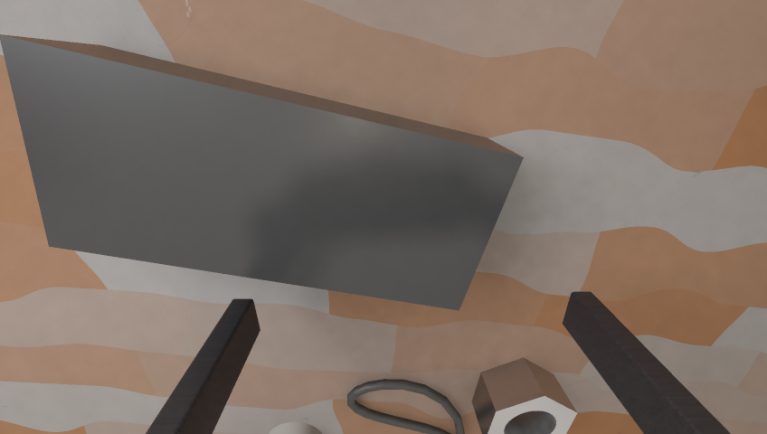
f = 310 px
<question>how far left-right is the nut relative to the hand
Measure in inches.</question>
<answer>2.0 inches right.</answer>
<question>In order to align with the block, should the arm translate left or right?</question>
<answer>Left.</answer>
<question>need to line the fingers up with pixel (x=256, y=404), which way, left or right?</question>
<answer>Left.</answer>
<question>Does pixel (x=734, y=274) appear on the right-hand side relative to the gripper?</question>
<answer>Yep.</answer>
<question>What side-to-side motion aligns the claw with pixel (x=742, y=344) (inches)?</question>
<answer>6.8 inches right.</answer>
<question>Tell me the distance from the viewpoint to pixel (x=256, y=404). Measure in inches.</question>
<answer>6.3 inches.</answer>
